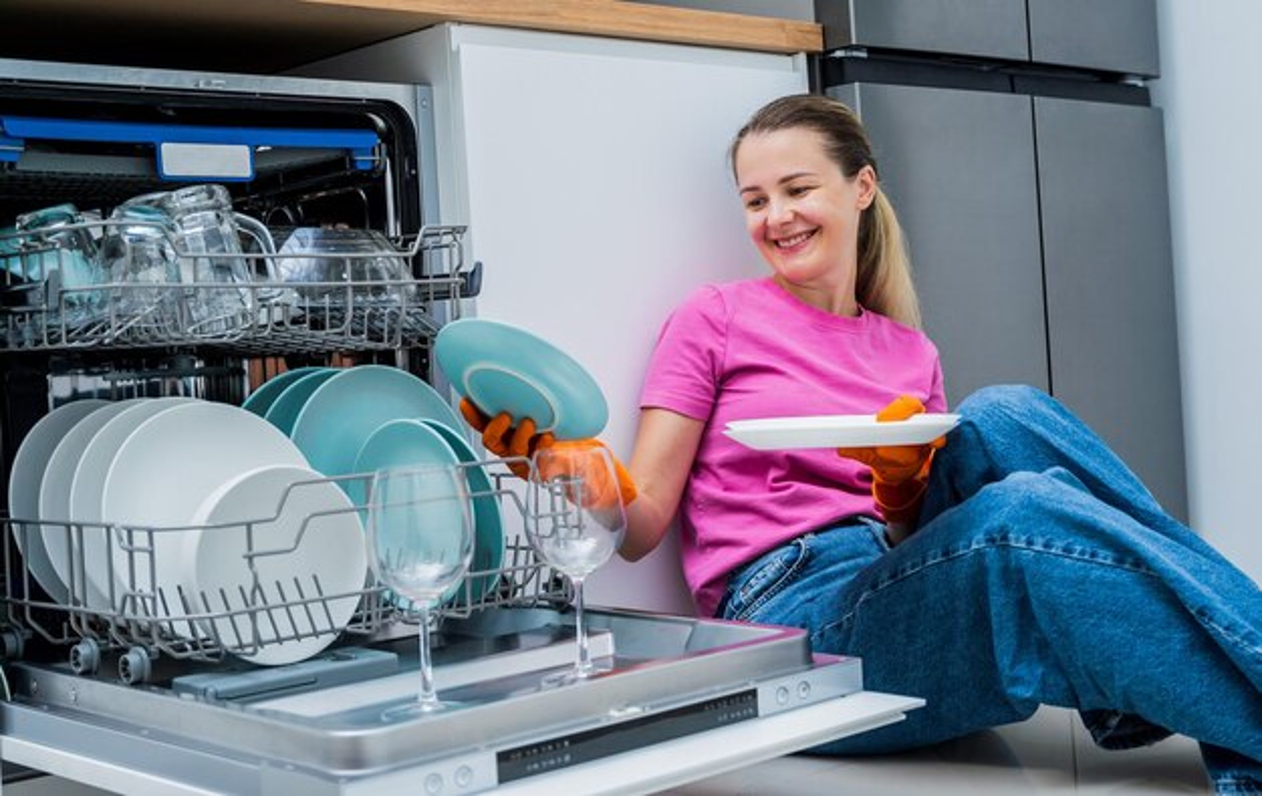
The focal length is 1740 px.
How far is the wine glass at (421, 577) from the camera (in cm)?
136.5
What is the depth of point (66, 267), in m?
1.59
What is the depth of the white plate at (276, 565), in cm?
154.5
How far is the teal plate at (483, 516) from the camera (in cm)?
172.3
